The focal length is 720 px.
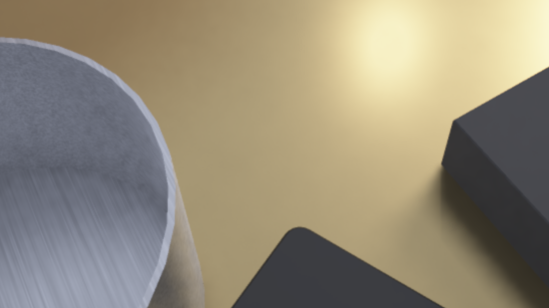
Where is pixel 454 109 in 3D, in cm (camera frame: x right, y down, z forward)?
(11.6, -2.9, 45.4)

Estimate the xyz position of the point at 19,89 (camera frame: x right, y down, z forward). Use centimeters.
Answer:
(-13.2, -3.4, 37.9)

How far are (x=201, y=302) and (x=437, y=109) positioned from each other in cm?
19.5

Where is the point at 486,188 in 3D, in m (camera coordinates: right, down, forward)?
(0.119, 0.020, 0.395)

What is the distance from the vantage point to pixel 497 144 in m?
0.38

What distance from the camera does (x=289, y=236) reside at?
1.323ft

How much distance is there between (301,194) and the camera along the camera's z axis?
426 millimetres

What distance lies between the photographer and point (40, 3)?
52.2 cm

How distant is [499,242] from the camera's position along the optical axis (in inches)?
15.87

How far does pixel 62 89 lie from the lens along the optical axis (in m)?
0.37

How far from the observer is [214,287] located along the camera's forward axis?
0.40 meters

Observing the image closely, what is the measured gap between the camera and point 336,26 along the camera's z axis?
0.50 metres

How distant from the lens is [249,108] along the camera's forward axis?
463 mm
